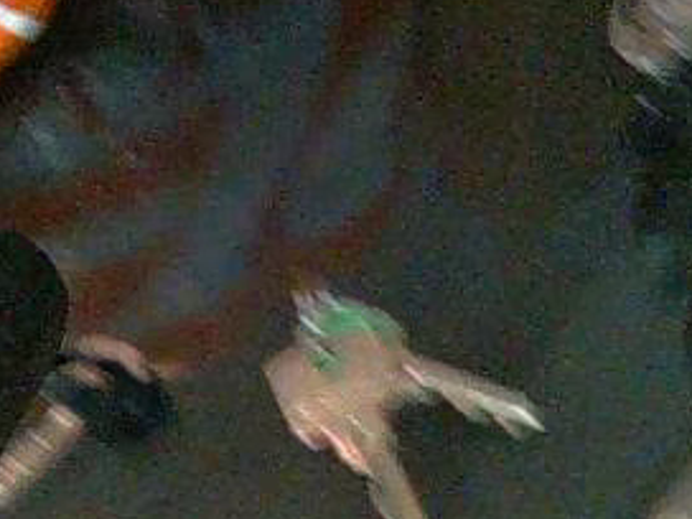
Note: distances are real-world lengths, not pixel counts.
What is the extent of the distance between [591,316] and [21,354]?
0.17 meters

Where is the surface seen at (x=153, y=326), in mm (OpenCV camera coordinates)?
(-48, 17, 258)

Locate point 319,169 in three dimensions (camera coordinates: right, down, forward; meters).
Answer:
(-0.007, -0.024, 0.272)

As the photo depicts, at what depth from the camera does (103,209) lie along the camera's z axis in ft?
0.91

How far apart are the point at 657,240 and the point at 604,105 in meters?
0.04

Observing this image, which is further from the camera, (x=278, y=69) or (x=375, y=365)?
(x=278, y=69)

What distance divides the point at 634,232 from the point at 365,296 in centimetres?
6.6

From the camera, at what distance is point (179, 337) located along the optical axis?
0.26m

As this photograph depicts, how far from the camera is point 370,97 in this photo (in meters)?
0.28

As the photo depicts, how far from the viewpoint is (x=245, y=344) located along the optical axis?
0.824 ft

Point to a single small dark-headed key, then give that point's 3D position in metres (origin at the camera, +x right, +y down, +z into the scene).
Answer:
(90, 408), at (-0.062, 0.036, 0.249)

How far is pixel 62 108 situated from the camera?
0.29 metres

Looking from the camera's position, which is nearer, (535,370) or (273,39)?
(535,370)

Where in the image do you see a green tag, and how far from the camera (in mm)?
(349, 324), 247 mm

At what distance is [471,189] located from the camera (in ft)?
0.86

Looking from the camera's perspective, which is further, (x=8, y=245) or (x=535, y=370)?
(x=535, y=370)

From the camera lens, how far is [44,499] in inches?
9.51

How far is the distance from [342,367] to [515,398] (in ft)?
0.13

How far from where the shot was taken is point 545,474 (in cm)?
23.1
